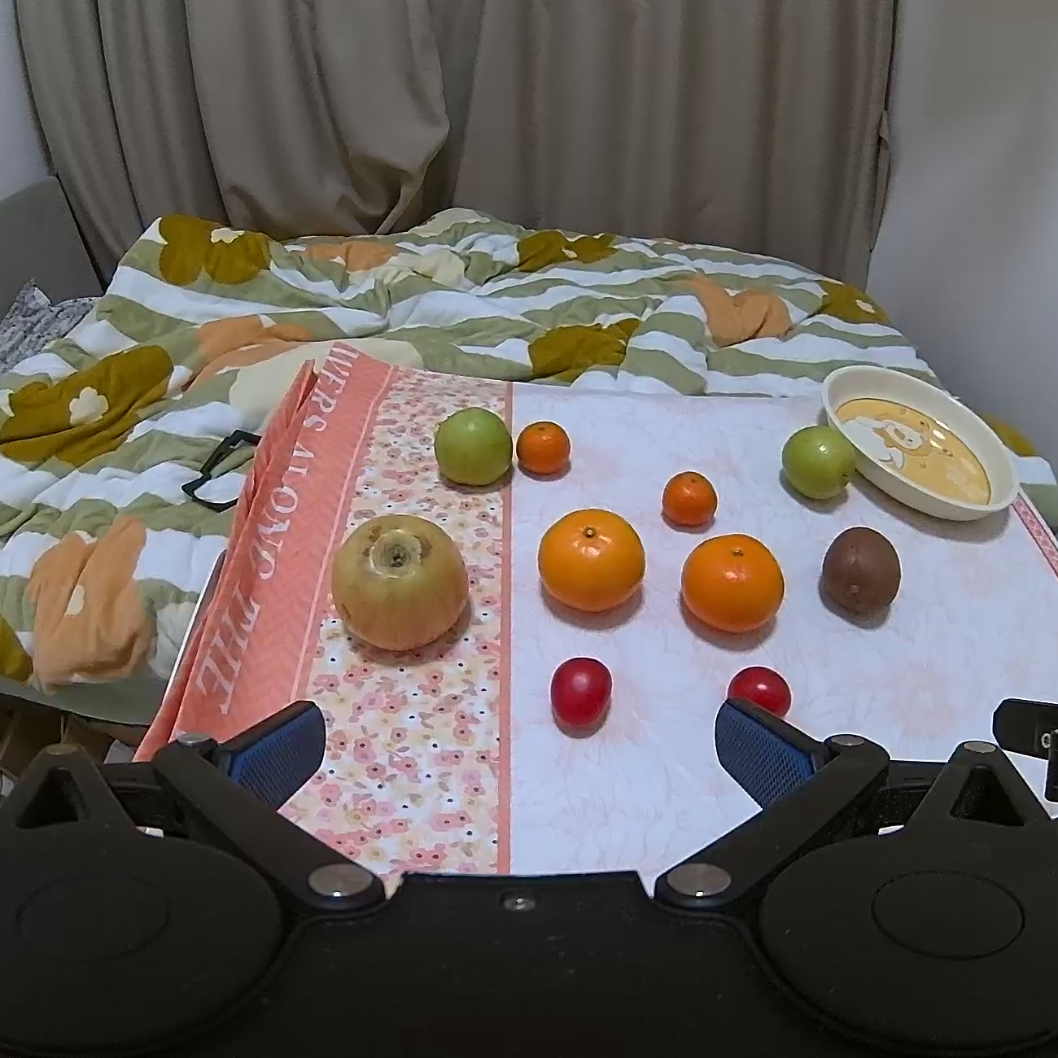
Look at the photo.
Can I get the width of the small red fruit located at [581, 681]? Approx. 2.8 cm
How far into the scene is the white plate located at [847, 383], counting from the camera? Approx. 48.1 cm
